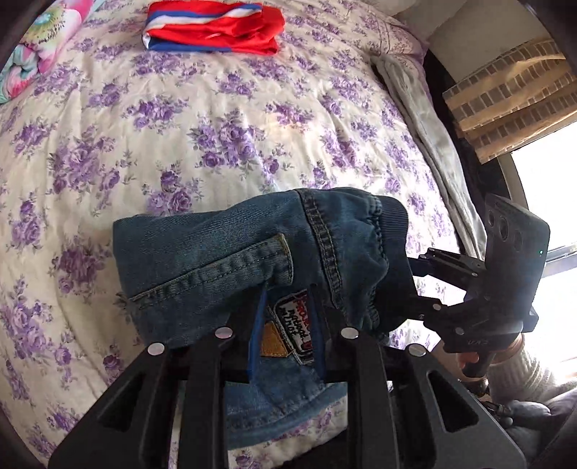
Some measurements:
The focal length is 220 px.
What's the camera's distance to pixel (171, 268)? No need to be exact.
10 cm
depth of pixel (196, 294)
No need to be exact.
10 cm
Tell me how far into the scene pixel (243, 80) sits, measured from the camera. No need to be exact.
23 cm
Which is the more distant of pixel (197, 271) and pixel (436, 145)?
Pixel (436, 145)
